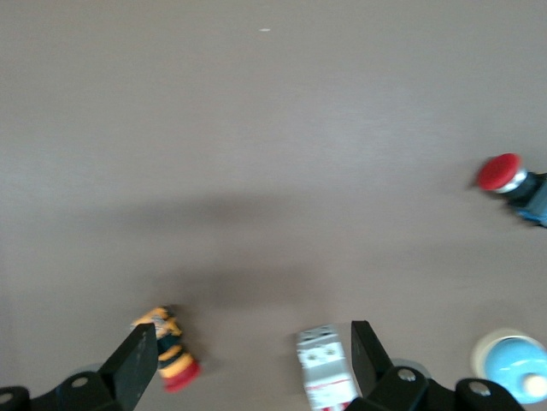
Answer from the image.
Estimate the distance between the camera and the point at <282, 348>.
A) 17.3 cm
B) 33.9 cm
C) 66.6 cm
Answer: B
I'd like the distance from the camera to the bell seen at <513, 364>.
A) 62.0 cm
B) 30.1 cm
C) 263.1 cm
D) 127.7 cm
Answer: B
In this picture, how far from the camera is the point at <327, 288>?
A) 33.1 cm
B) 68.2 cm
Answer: A
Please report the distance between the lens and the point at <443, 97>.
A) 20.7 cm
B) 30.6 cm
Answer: B
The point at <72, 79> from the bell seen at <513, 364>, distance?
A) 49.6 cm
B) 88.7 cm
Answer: A
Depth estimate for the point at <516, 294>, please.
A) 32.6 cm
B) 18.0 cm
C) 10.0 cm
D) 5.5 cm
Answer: A
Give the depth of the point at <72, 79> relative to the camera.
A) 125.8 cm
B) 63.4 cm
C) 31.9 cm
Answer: C
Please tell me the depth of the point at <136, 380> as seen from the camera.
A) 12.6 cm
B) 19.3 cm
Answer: A
